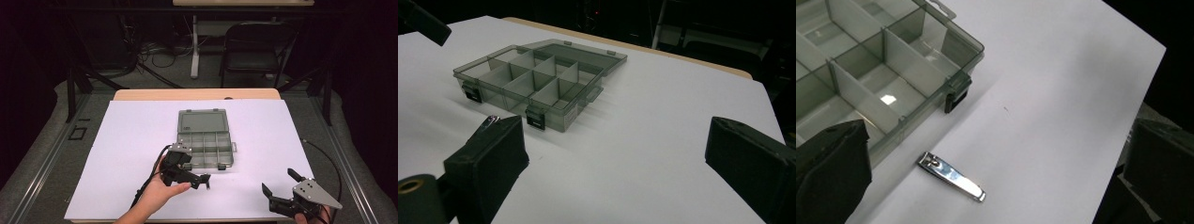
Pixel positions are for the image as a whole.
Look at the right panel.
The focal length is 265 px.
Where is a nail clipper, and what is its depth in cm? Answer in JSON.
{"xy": [951, 177], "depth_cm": 19.9}
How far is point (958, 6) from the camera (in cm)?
29.7
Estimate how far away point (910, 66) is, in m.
0.213
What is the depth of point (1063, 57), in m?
0.314
